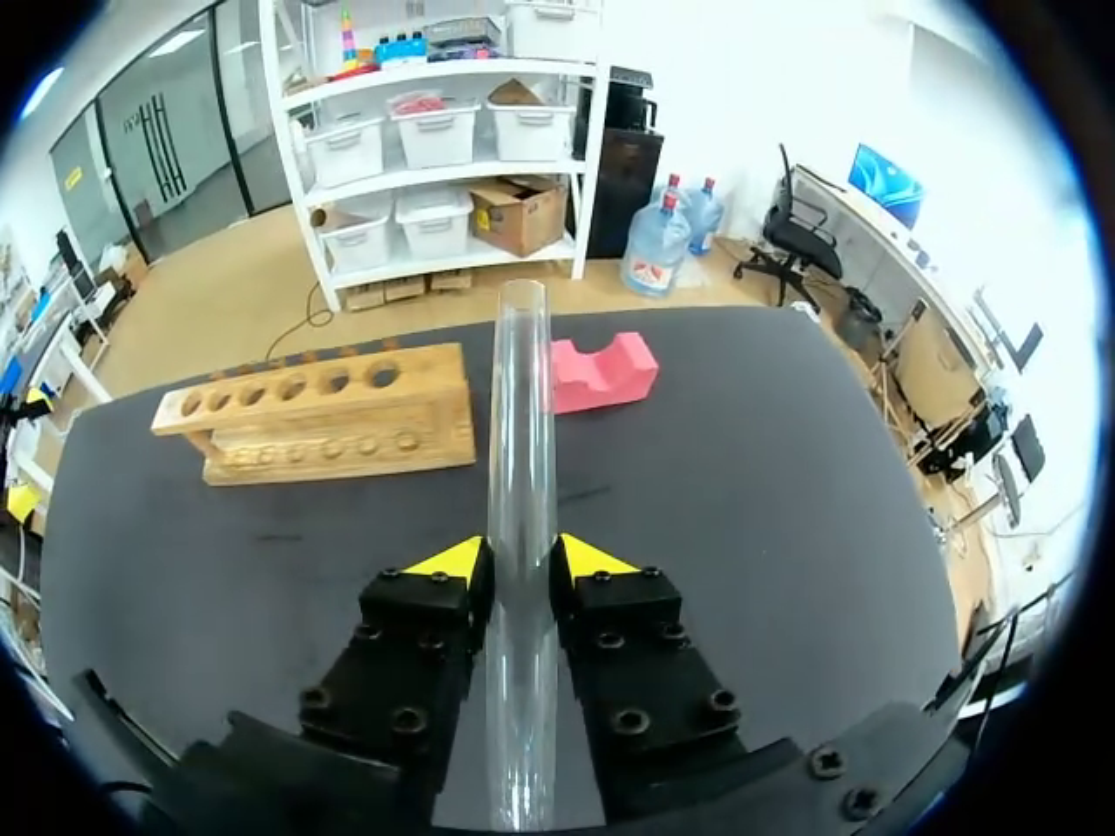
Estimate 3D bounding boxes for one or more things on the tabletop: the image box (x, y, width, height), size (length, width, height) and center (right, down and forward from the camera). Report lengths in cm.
- pink plastic holder: [551, 333, 108, 82], [8.0, 4.1, 3.9], [3.3, -3.1, 28.7] cm

